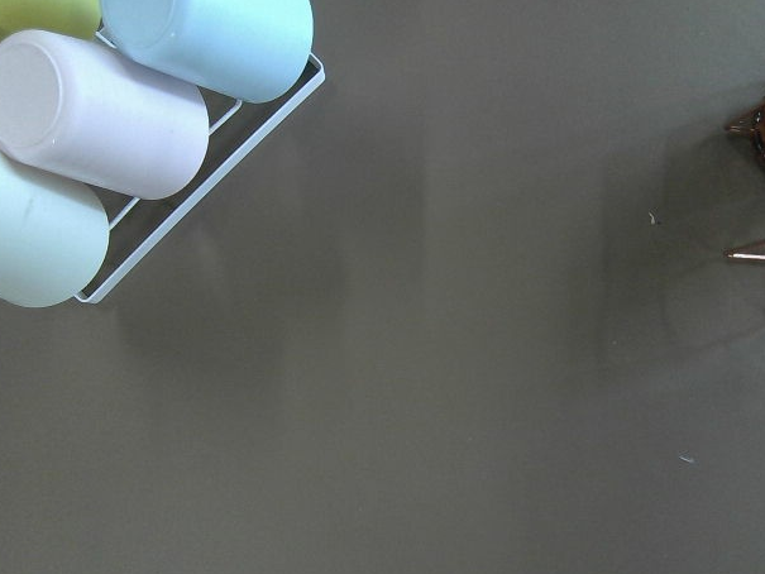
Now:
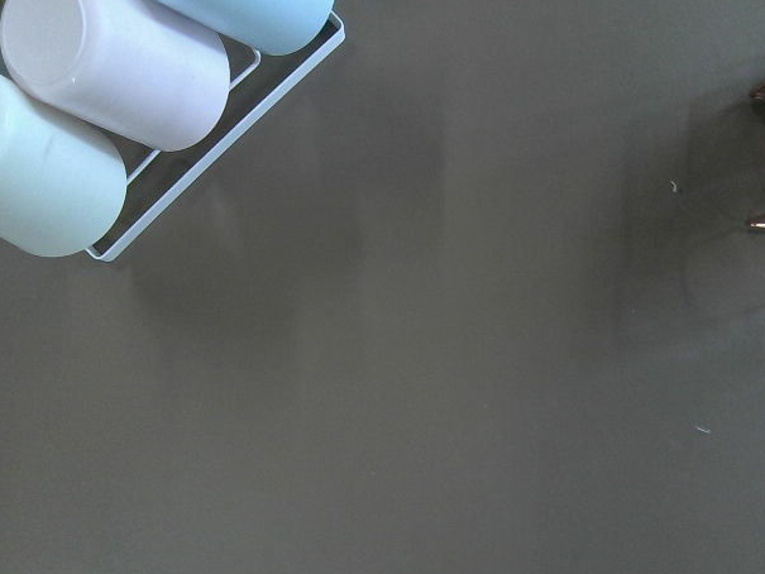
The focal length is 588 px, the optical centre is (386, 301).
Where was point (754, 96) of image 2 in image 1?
[729, 128]
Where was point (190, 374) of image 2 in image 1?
[177, 414]
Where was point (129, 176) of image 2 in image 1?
[111, 222]
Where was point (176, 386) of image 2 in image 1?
[163, 425]
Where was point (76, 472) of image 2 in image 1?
[65, 513]
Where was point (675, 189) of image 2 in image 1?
[654, 220]
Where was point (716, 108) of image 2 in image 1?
[692, 140]
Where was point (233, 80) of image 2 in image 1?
[213, 124]
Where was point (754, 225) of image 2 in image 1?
[731, 256]
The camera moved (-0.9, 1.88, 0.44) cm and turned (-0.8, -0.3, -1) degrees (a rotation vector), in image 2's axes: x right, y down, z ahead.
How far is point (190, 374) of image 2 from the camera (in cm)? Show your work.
Same point in image 1: (177, 414)
Lens distortion: small
Corrected for the turn = (177, 414) rotated by (0.8, 0.3, 1) degrees = (179, 402)
Disparity in y = 402 - 374 = 28 px
Pixels from centre = 402 - 301 = 101 px
Depth = (focal length * move down - pixels from centre * move ahead) / disparity = (588 * 1.88 - 101 * 0.44) / 28 = (1105.44 - 44.44) / 28 = 1061 / 28 = 37.9 cm
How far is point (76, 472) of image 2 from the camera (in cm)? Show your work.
Same point in image 1: (65, 513)
Lens distortion: small
Corrected for the turn = (65, 513) rotated by (0.8, 0.3, 1) degrees = (67, 498)
Disparity in y = 498 - 472 = 26 px
Pixels from centre = 498 - 301 = 197 px
Depth = (focal length * move down - pixels from centre * move ahead) / disparity = (588 * 1.88 - 197 * 0.44) / 26 = (1105.44 - 86.68) / 26 = 1018.76 / 26 = 39.2 cm
